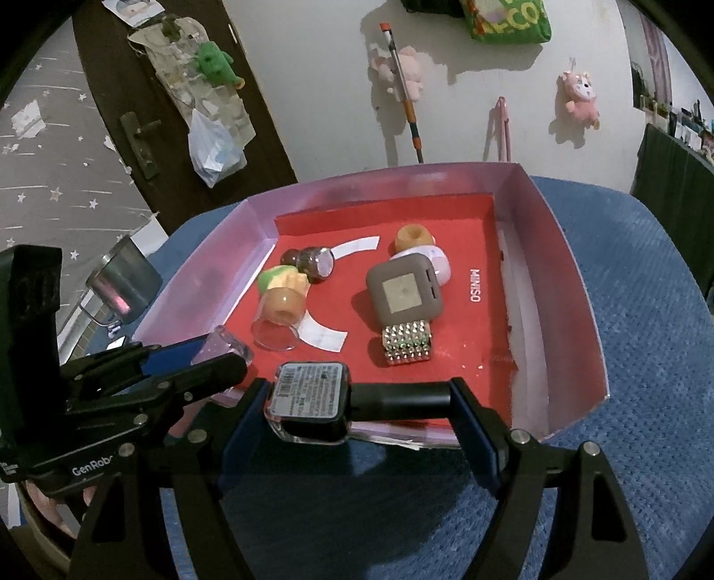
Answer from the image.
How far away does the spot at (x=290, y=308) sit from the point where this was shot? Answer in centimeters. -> 21.4 centimeters
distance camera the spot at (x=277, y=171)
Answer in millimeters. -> 1208 millimeters
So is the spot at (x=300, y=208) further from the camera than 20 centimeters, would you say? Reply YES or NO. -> YES
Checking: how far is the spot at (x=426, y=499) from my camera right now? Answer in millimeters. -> 120 millimeters
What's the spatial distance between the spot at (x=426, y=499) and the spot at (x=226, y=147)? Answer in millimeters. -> 1046 millimeters
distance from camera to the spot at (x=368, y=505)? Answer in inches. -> 4.9 inches
